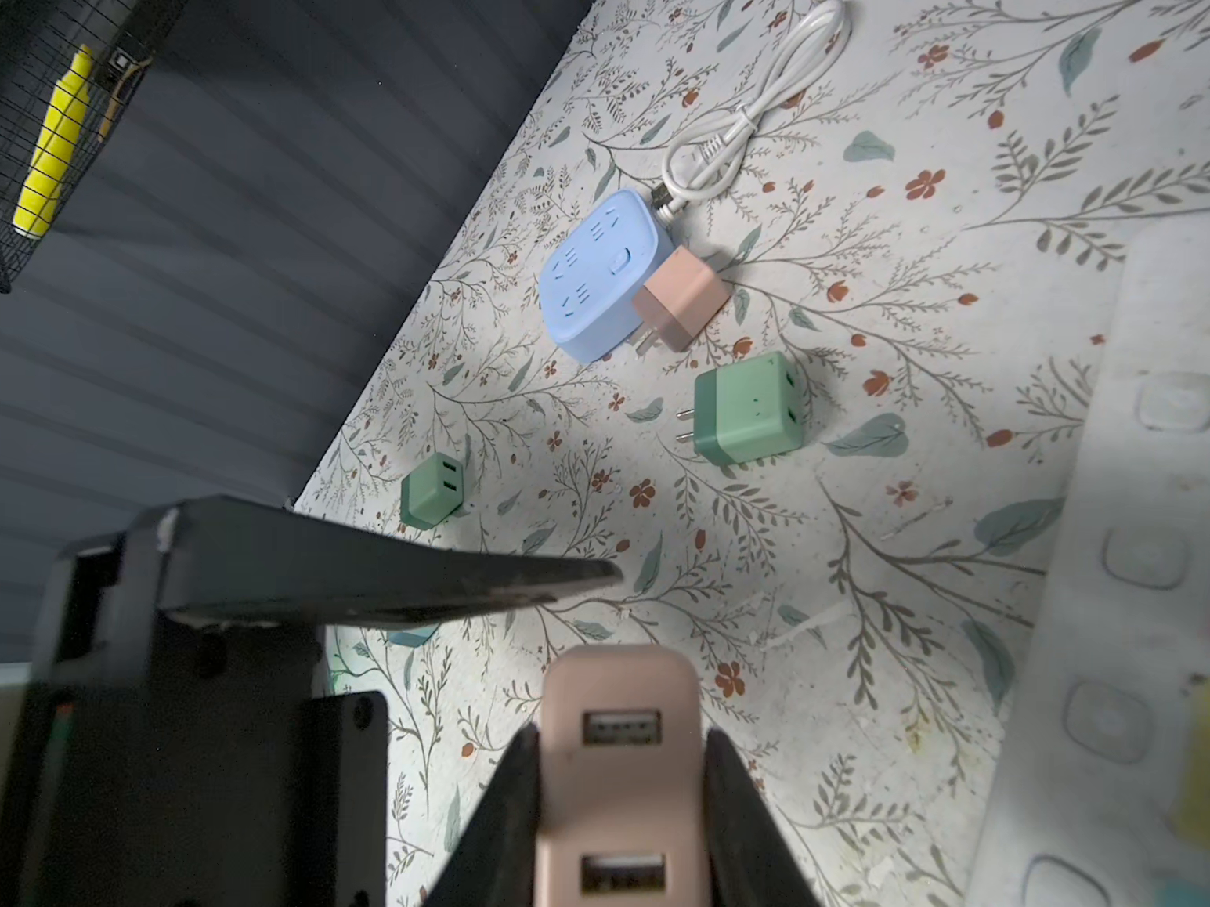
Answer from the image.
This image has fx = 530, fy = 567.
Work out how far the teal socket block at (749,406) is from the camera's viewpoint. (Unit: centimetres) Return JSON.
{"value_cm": 24.1}
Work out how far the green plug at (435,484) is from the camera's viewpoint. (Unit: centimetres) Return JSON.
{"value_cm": 39.5}
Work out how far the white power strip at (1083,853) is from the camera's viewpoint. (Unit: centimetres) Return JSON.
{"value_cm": 12.7}
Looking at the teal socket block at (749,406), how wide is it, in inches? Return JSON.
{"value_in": 2.0}
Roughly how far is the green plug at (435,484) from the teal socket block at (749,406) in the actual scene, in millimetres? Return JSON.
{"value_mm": 254}
